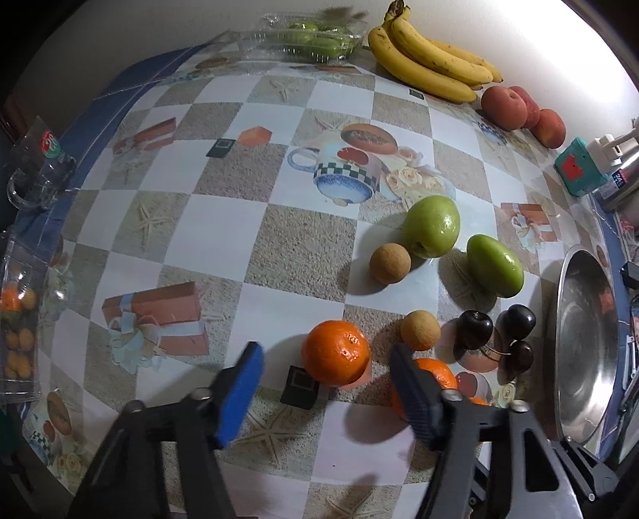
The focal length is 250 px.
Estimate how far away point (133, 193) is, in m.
0.17
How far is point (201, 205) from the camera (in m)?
0.17
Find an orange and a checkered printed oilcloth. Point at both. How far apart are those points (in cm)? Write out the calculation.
Orange: at (336, 352), depth ~ 11.7 cm
Checkered printed oilcloth: at (331, 168), depth ~ 18.3 cm
Gap across the image ~ 12.5 cm
Depth gap = 18.3 - 11.7 = 6.6 cm
Distance = sqrt(gap across the image**2 + depth gap**2) = sqrt(12.5**2 + 6.6**2) = 14.1 cm
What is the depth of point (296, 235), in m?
0.17
